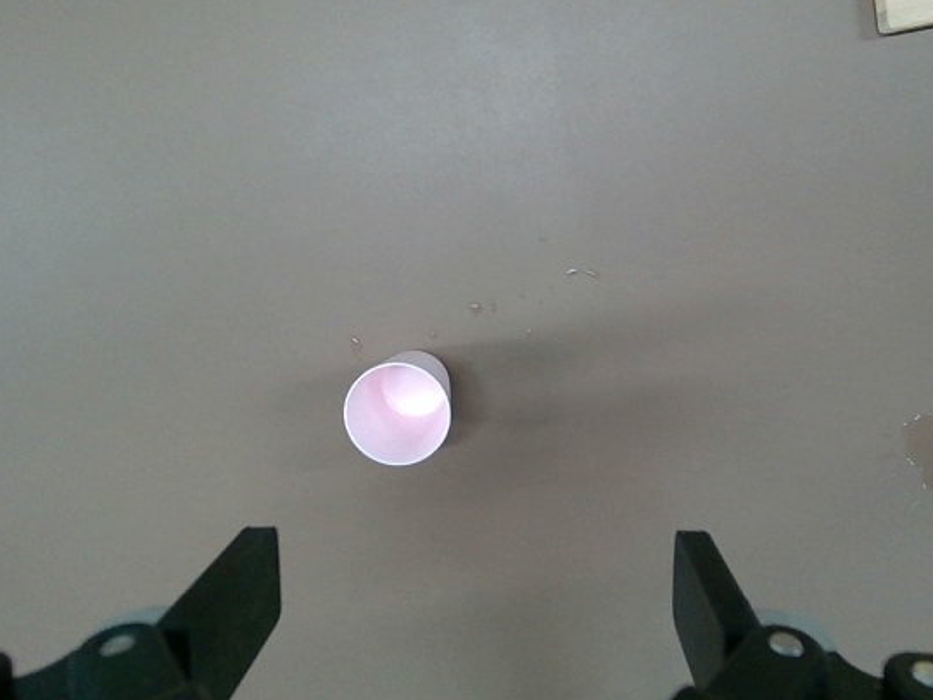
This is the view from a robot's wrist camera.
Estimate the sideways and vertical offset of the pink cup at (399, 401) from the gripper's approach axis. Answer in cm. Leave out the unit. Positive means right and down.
(-9.1, 6.2)

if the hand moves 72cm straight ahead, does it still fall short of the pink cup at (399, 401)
no

